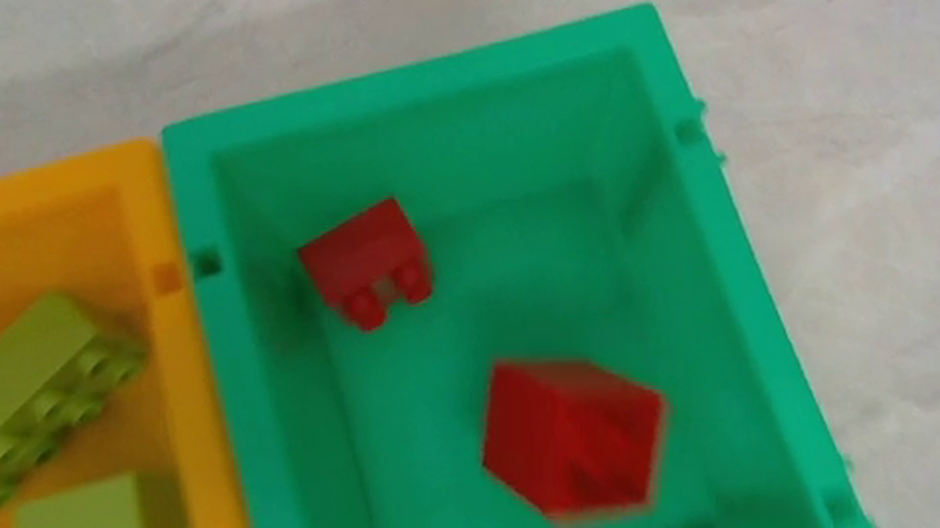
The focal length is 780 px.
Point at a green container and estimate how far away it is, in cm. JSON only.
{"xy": [547, 157], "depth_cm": 23.0}
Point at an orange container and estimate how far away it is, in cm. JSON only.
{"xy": [80, 226], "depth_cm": 18.4}
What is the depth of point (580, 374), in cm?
22.0
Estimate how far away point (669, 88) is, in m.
0.183
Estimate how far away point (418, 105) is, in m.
0.182
